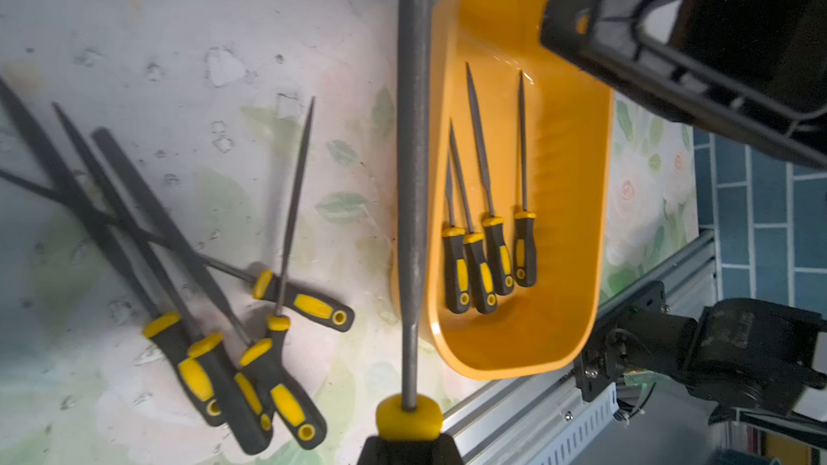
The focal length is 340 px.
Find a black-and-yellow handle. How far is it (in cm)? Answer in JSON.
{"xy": [526, 261], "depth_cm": 28.5}
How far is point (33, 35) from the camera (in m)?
0.14
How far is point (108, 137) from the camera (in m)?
0.15
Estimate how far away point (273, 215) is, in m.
0.19
